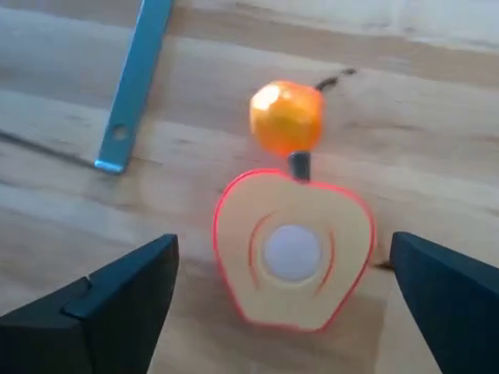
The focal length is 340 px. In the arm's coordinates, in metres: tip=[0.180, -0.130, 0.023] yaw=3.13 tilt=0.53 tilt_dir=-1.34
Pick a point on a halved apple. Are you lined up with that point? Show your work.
Halved apple: pixel (294, 251)
Where the gripper would land: (293, 243)
Error right in the picture ≈ 0.001 m
Error up in the picture ≈ -0.002 m
Picture right, in the arm's axes = (cos(yaw), sin(yaw)) = (cos(3.13), sin(3.13)) = (-1.000, 0.012)
Picture up, in the arm's axes = (-sin(yaw), cos(yaw)) = (-0.012, -1.000)
Move = error right × picture right + error up × picture up = 0.001 × (-1.000, 0.012) + (-0.002) × (-0.012, -1.000) = (-0.001, 0.002) m
New position = tip + move = (0.180, -0.130) + (-0.001, 0.002) = (0.179, -0.128) m
Distance to move = √((-0.001)² + 0.002²) = 0.002 m
Lined up (within 0.02 m)? 0.002 < 0.02, so yes
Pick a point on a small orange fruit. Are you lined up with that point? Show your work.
Small orange fruit: pixel (286, 116)
Where the gripper would land: (293, 243)
Error right in the picture ≈ -0.002 m
Error up in the picture ≈ 0.048 m
Picture right, in the arm's axes = (cos(yaw), sin(yaw)) = (cos(3.13), sin(3.13)) = (-1.000, 0.012)
Picture up, in the arm's axes = (-sin(yaw), cos(yaw)) = (-0.012, -1.000)
Move = error right × picture right + error up × picture up = -0.002 × (-1.000, 0.012) + 0.048 × (-0.012, -1.000) = (0.001, -0.048) m
New position = tip + move = (0.180, -0.130) + (0.001, -0.048) = (0.181, -0.178) m
Distance to move = √(0.001² + (-0.048)²) = 0.048 m
Lined up (within 0.02 m)? 0.048 ≥ 0.02, so no
